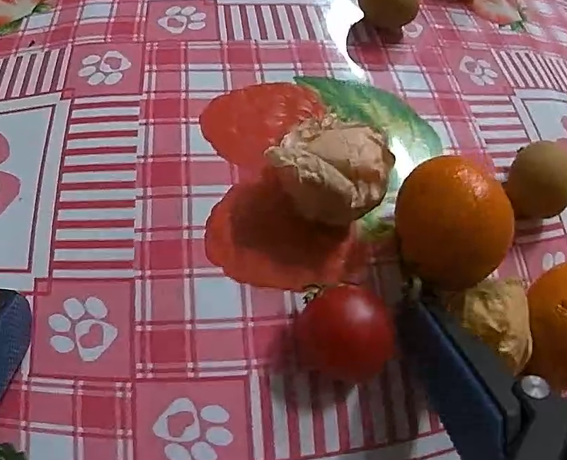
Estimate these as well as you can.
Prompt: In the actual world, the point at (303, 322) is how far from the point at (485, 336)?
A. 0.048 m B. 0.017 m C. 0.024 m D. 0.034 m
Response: A

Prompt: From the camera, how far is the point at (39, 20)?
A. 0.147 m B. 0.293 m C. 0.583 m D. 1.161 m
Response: A

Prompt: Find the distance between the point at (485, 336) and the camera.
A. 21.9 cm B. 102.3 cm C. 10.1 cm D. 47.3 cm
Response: C

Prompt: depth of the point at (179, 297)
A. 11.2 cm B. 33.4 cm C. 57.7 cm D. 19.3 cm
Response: A

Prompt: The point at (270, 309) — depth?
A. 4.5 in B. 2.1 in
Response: A

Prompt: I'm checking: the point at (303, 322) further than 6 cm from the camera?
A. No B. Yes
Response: B

